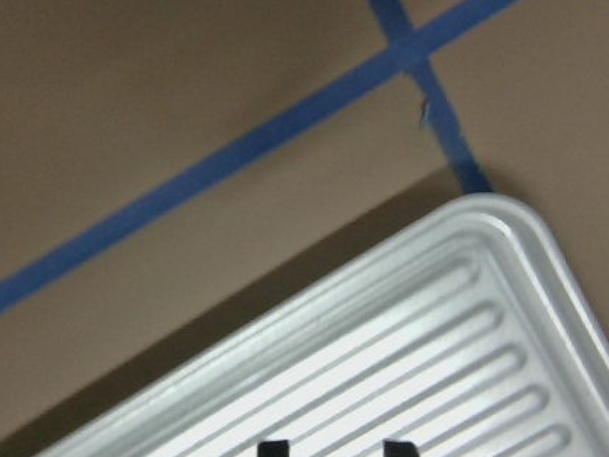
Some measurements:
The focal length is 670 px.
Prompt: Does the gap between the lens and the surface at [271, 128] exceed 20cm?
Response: yes

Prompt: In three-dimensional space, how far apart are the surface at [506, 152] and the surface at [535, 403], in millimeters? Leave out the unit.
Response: 100

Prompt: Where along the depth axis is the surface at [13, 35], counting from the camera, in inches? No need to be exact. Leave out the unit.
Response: 9

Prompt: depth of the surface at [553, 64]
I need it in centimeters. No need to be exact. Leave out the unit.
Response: 24

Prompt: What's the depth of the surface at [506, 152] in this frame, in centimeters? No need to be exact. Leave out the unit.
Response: 24

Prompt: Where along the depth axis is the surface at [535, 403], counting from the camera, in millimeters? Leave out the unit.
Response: 265

